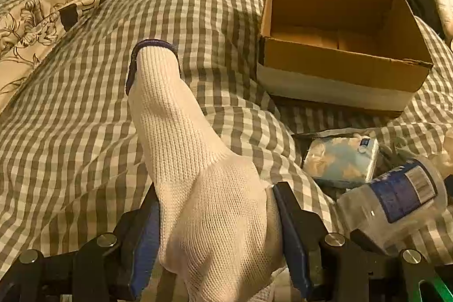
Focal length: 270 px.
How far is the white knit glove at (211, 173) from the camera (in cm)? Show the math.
Physical size: about 4.3 cm
Edge pixels: (153, 185), (253, 165)
Size in pixels = sqrt((253 - 153)^2 + (185 - 165)^2) = 102 px
Distance = focal length * physical size / size in pixels = 270 * 4.3 / 102 = 11.4 cm
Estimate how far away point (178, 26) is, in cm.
38.3
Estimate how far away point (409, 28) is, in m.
0.307
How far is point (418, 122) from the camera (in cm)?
30.8
